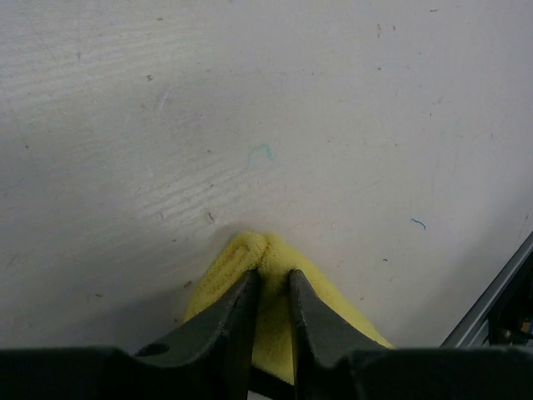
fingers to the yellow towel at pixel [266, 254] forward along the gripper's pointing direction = 0.3 in.
